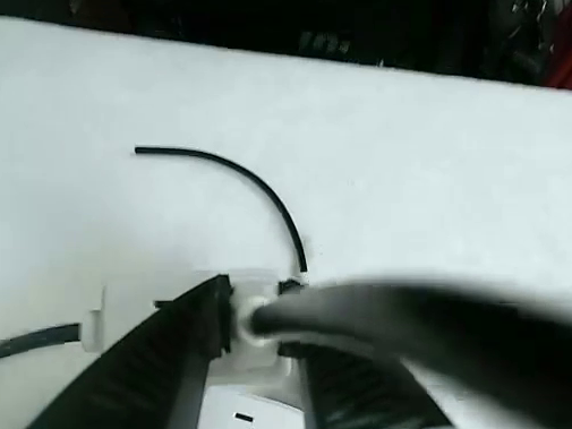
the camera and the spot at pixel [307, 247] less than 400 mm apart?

yes

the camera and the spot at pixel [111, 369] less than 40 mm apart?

no

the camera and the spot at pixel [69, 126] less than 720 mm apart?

yes

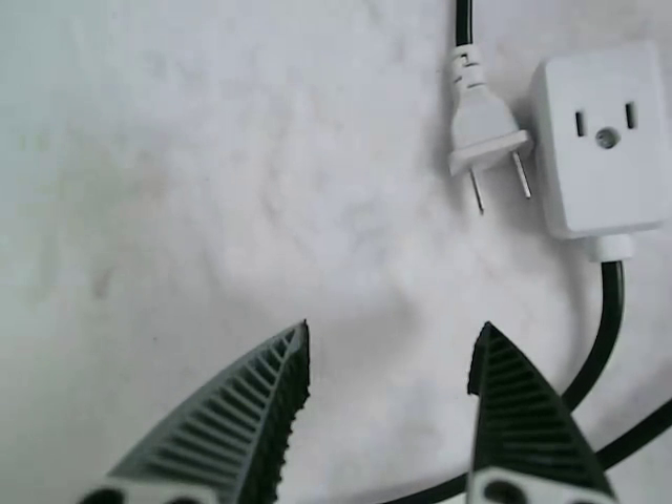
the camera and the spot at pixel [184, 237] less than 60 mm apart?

no

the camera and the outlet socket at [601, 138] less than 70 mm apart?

no

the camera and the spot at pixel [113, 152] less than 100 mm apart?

no

